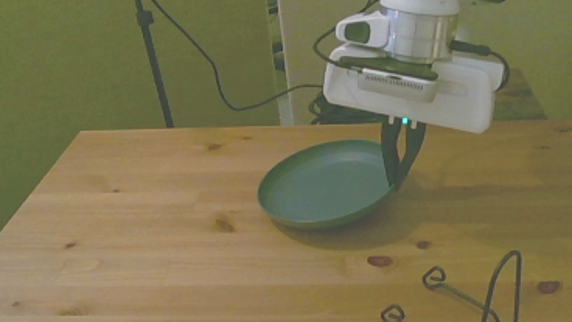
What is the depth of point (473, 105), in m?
0.66
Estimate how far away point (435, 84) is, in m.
0.67
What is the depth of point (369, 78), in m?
0.69
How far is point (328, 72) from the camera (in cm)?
69.9
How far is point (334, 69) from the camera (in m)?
0.70
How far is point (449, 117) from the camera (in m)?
0.67
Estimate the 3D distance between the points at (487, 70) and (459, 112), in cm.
5.6
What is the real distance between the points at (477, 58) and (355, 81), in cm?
14.2
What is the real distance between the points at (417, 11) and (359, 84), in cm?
11.8
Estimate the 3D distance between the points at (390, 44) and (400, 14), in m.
0.03
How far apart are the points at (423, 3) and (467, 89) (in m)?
0.11
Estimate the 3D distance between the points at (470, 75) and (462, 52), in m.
0.03
